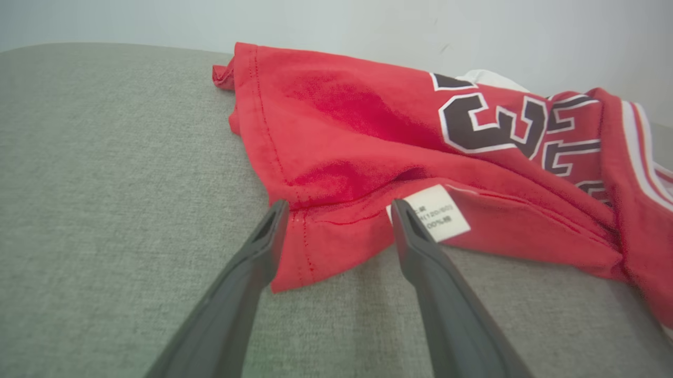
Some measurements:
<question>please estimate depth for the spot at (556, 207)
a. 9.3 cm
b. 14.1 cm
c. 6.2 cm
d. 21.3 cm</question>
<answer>b</answer>
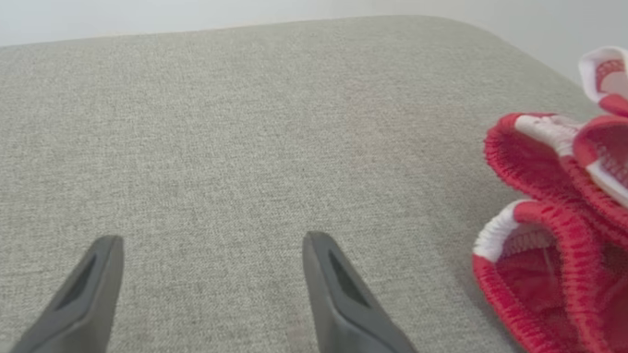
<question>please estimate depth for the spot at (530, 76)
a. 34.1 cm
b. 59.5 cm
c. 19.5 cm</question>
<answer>a</answer>
